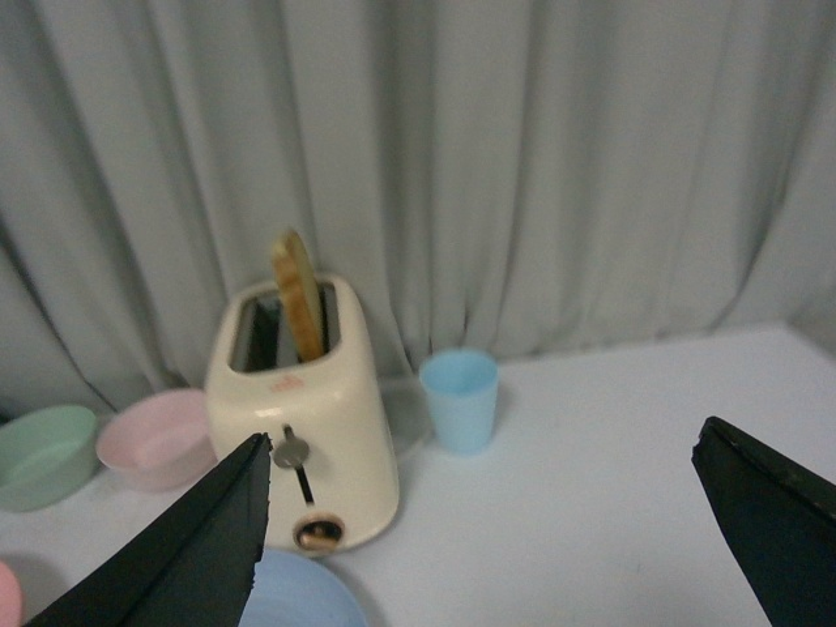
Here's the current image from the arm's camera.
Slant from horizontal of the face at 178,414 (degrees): 60
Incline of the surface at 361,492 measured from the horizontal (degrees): 85
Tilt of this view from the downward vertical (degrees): 60
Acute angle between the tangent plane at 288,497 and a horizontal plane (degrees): 86
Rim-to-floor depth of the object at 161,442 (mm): 42
